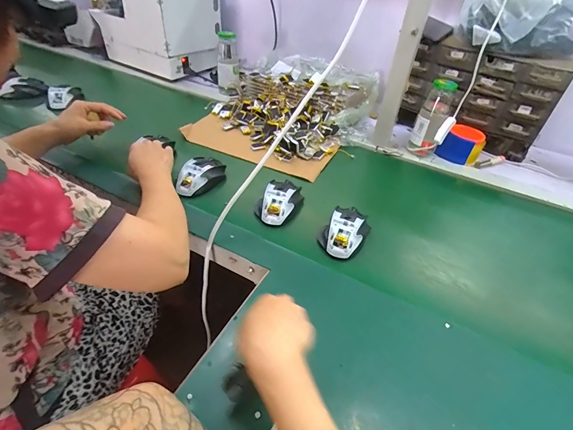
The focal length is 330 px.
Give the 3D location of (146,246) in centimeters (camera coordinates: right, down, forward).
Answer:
(-16.8, 3.7, 39.5)

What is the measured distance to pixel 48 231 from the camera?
0.334 meters

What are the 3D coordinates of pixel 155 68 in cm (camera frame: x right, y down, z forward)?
(-40.7, -45.7, 102.9)

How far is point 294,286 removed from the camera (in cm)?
51.1

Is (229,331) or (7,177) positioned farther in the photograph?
(229,331)

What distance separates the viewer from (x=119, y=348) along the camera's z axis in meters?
0.587

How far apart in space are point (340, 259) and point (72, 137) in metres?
0.600

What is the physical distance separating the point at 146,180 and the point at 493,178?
734 mm

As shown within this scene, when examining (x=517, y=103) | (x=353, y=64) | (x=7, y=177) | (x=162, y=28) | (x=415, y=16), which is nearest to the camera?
(x=7, y=177)

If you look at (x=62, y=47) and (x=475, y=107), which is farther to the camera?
(x=62, y=47)

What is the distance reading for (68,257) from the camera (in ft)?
1.139

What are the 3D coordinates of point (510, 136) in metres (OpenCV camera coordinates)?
(0.522, -0.182, 0.769)

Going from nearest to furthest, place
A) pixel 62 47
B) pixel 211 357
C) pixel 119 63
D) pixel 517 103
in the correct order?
pixel 211 357 < pixel 517 103 < pixel 119 63 < pixel 62 47

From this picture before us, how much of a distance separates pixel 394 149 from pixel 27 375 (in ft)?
2.598

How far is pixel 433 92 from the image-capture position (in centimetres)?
70.9

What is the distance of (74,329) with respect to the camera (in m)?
0.527

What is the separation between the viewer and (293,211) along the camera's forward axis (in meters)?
0.602

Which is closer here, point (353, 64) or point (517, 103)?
point (517, 103)

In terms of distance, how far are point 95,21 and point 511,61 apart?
3.522 ft

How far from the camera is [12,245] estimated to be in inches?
12.78

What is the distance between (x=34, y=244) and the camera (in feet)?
1.087

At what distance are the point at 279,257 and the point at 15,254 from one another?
33.0 cm

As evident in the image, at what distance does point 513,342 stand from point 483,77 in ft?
1.831
